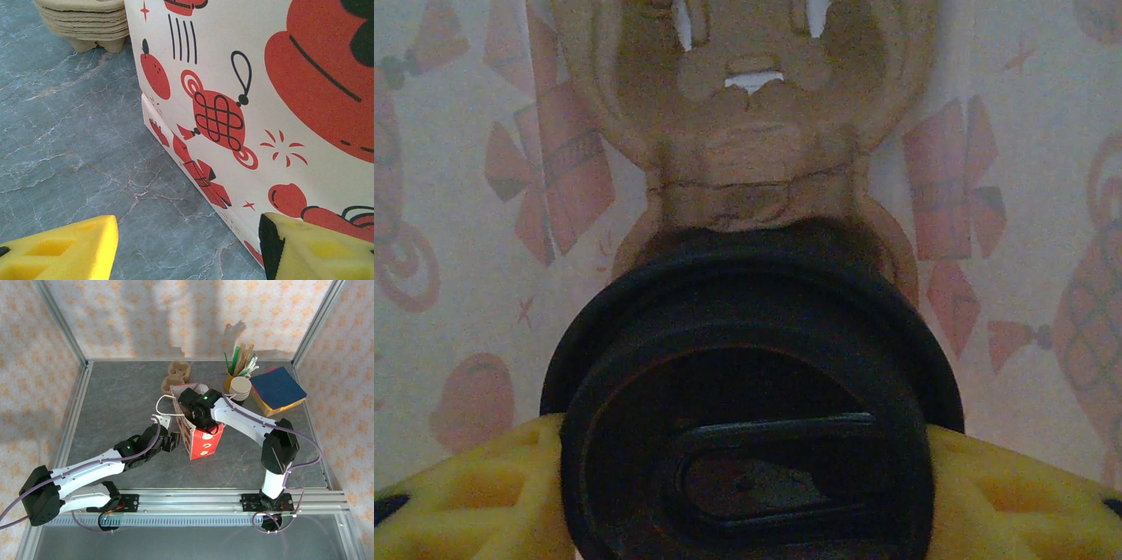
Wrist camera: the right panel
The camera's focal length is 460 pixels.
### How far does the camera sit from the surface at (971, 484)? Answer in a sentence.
It's roughly 7 centimetres from the lens.

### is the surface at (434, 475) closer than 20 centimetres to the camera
Yes

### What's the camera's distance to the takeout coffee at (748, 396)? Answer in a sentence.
I'd say 8 centimetres.

